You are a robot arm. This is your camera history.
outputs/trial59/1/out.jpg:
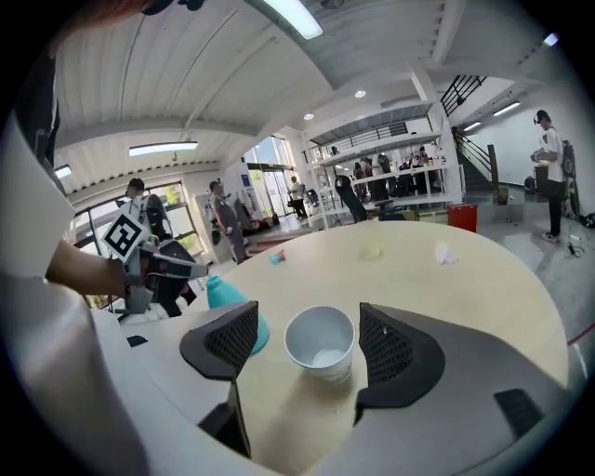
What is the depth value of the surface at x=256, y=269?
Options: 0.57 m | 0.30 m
0.57 m
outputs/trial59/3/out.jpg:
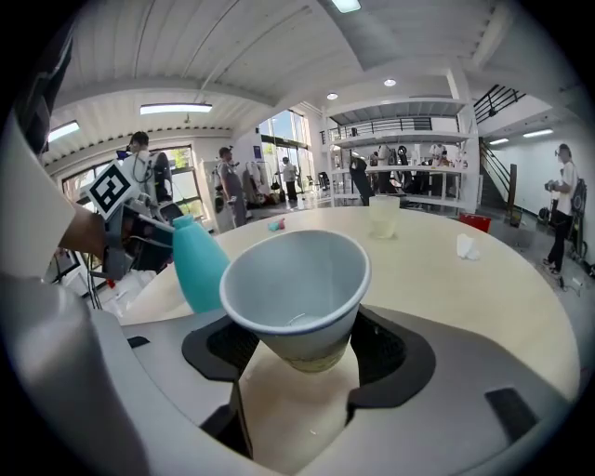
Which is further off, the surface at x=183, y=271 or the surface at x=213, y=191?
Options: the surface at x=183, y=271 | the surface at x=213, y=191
the surface at x=213, y=191
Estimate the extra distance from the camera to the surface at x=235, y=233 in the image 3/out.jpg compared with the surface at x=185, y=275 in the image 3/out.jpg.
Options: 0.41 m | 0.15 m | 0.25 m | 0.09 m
0.41 m
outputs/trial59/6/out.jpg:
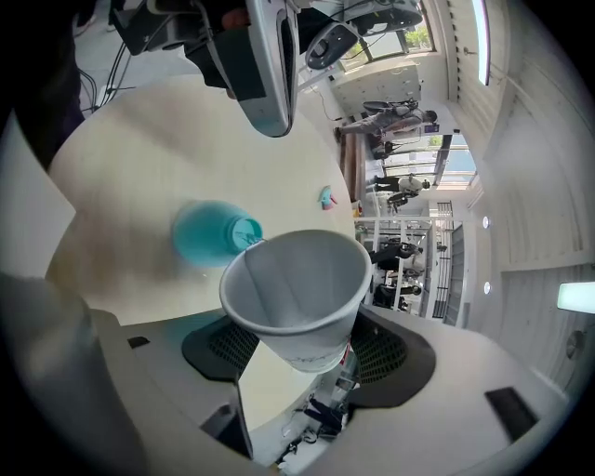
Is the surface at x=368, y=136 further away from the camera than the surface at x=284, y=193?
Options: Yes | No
Yes
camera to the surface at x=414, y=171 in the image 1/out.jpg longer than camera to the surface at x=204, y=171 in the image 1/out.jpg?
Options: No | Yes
No
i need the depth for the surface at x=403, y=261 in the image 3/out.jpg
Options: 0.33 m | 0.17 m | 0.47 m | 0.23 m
0.23 m
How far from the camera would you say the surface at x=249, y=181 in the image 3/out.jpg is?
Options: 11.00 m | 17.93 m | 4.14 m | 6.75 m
4.14 m
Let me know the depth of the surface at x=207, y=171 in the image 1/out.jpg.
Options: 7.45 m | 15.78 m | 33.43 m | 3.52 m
3.52 m
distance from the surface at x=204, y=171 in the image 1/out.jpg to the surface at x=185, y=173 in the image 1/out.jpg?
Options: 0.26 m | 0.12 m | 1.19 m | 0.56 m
0.56 m
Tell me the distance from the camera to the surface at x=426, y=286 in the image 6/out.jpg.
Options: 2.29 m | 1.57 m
1.57 m
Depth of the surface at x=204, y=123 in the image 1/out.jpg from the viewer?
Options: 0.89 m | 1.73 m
1.73 m
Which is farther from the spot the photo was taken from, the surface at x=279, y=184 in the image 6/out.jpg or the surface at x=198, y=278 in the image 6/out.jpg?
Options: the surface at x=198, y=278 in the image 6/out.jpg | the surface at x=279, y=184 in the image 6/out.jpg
the surface at x=279, y=184 in the image 6/out.jpg
